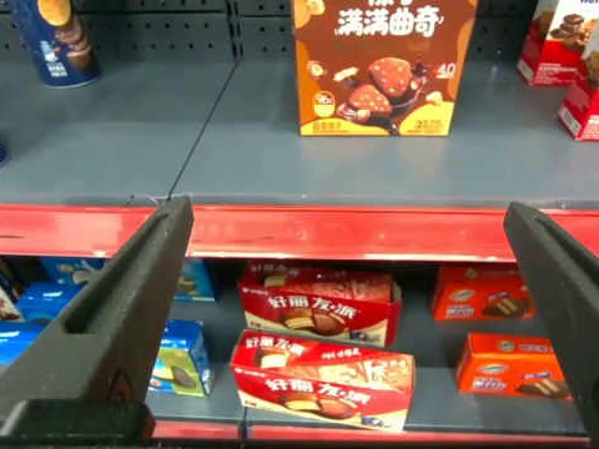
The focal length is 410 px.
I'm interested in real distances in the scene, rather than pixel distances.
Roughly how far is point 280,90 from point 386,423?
468 mm

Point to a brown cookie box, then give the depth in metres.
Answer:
(381, 62), 0.329 metres

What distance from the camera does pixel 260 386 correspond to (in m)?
0.58

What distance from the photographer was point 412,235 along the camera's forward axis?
30.5 cm

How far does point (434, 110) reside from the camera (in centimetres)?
35.4

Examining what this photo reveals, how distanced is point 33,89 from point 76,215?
0.27m

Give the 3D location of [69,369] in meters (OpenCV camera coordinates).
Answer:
(-0.039, 0.024, 0.070)

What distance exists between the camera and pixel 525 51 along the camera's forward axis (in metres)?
0.46

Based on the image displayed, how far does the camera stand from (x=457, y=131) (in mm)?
379

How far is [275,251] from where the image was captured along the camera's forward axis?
322 mm

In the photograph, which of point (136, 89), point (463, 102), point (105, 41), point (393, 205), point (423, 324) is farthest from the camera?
point (423, 324)

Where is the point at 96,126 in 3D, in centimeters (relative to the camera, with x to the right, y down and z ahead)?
(-20.2, -9.8, 41.7)

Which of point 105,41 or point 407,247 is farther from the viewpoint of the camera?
point 105,41

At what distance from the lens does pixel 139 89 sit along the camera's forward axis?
48.8 cm

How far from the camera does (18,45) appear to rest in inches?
22.48

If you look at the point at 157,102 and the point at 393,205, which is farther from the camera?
the point at 157,102

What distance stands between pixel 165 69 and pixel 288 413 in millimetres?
514

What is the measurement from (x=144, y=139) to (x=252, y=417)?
0.44 metres
